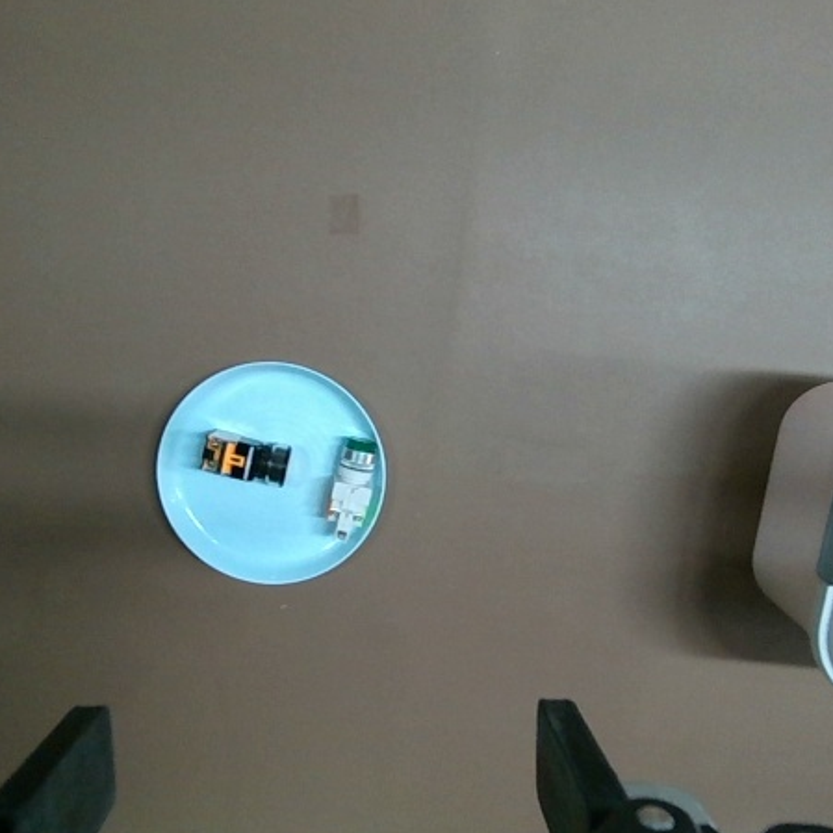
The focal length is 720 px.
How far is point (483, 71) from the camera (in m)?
0.549
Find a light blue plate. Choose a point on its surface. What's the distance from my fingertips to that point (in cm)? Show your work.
Where the fingertips would meet: at (330, 717), depth ≈ 16.4 cm
Light blue plate: at (260, 531), depth ≈ 60.7 cm
Forward = object depth - fingertip depth = 60.7 - 16.4 = 44.3 cm
Right of the fingertips ≈ -8.6 cm
Down from the fingertips ≈ 1.0 cm
Distance = √(forward² + right² + down²) = √(44.3² + (-8.6)² + 1.0²) = 45.1 cm
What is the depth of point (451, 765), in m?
0.652
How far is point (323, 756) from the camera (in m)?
0.648
